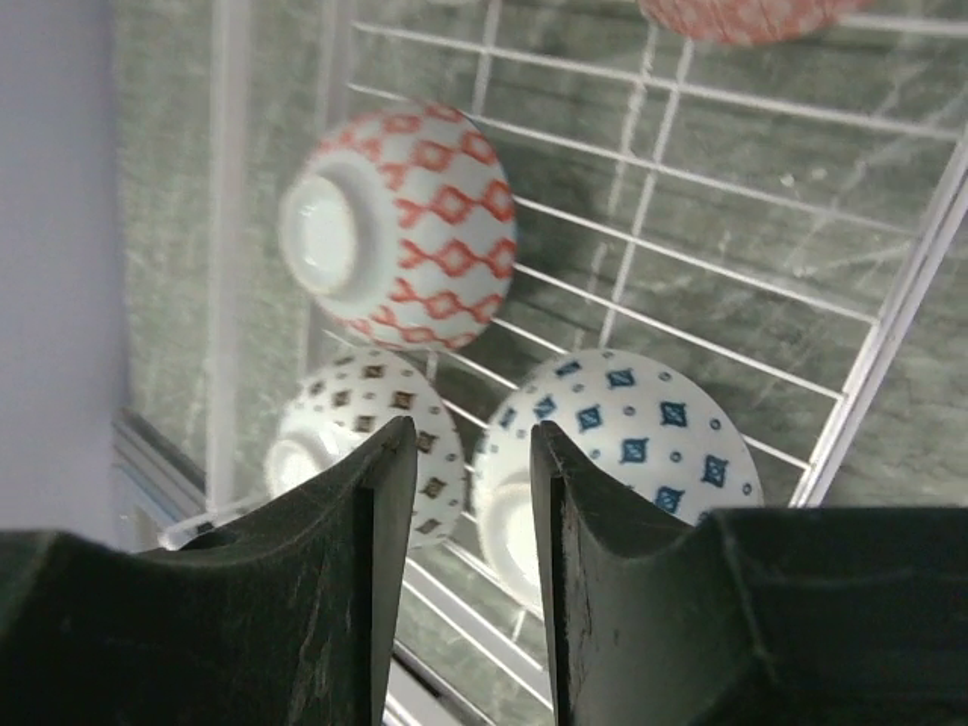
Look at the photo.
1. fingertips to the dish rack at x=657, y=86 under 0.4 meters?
yes
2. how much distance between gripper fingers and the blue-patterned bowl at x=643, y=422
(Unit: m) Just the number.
0.070
